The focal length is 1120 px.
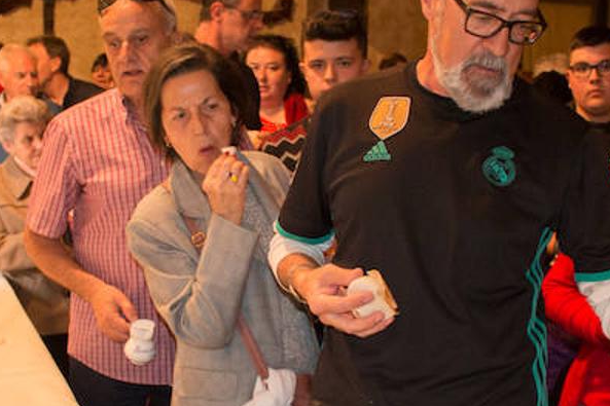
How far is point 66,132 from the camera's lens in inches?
118

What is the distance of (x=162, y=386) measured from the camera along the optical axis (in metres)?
2.82

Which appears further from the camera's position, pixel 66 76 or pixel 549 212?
pixel 66 76

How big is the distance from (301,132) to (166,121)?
764 millimetres

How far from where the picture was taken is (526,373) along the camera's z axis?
195 cm

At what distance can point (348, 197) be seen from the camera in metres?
2.01

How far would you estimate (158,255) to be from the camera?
2588 millimetres

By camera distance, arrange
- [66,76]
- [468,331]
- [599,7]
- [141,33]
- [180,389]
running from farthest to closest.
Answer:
1. [599,7]
2. [66,76]
3. [141,33]
4. [180,389]
5. [468,331]

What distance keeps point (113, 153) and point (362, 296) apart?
1350 millimetres

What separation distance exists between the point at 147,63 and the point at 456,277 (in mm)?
1538

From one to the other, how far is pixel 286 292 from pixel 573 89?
2063mm

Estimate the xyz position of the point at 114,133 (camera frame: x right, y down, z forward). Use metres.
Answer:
(-0.51, -0.18, 2.98)

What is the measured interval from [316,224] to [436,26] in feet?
1.43

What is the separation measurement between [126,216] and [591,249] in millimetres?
1371

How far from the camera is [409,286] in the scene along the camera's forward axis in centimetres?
193

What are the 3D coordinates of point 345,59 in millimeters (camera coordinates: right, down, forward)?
(130, -469, 3717)

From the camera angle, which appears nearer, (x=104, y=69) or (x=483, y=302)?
(x=483, y=302)

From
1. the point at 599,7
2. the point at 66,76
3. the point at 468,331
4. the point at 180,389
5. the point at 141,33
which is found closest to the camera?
the point at 468,331

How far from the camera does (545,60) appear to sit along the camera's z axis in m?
5.90

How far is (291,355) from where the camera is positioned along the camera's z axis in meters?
2.53

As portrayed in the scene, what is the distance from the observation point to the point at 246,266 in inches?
95.8

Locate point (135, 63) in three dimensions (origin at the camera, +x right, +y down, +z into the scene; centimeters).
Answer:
(-47, -39, 314)

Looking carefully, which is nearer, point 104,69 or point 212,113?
point 212,113
